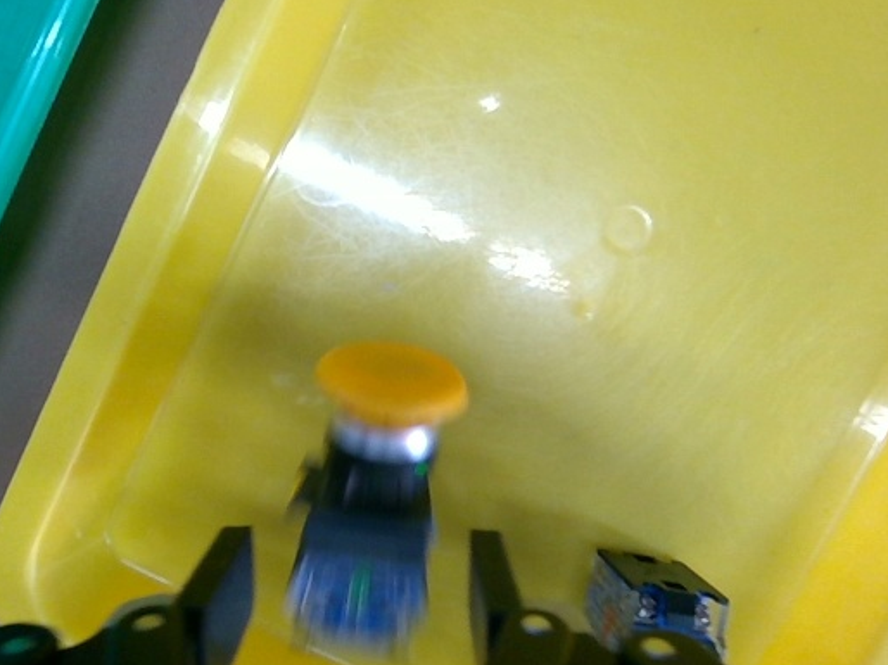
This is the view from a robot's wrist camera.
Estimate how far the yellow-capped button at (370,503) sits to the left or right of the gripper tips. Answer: Seen from the wrist camera, the yellow-capped button at (370,503) is offset from the fingertips by 0.1 cm to the right.
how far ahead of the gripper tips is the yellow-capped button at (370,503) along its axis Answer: In the pointing direction, the distance still to close between the jaws and the yellow-capped button at (370,503) is 0.9 cm.
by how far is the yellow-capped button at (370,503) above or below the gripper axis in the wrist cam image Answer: On the wrist cam picture, the yellow-capped button at (370,503) is away from where the fingers aim, vertically, by 1.3 cm up.
